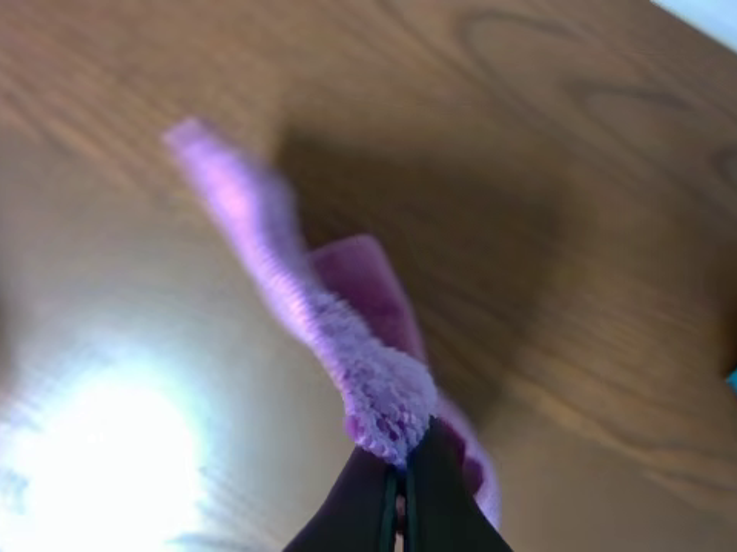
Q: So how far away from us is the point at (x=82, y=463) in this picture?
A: Looks like 36.2 centimetres.
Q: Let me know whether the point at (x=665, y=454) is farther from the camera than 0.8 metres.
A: No
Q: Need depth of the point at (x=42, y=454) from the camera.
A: Its depth is about 36.2 centimetres.
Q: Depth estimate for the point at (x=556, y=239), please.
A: About 38.2 centimetres.
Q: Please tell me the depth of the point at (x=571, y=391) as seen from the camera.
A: Roughly 37.3 centimetres from the viewpoint.
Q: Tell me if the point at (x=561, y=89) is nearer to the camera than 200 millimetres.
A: No
